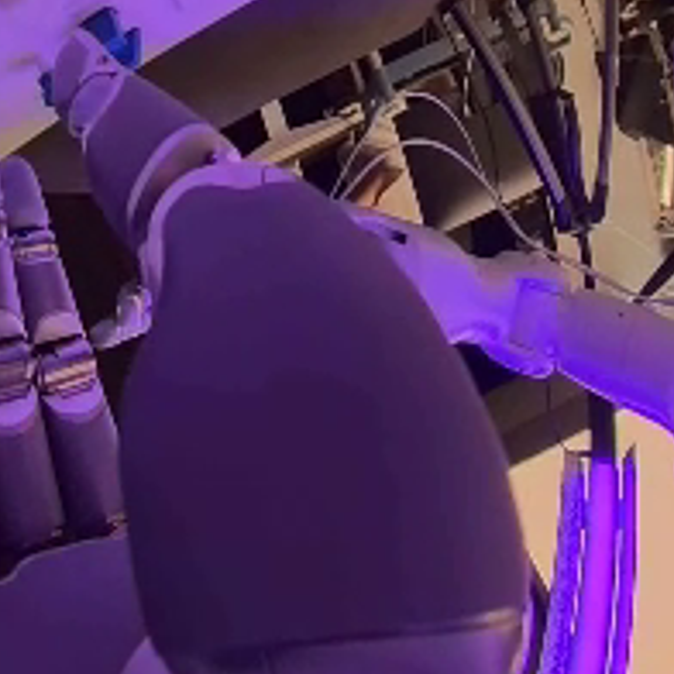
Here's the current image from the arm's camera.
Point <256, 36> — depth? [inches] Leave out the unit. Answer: 15.6
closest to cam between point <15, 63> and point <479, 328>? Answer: point <15, 63>
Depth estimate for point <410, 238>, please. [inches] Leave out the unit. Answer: 18.4
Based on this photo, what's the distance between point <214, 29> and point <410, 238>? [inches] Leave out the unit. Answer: 9.7
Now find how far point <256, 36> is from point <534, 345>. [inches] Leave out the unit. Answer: 16.9
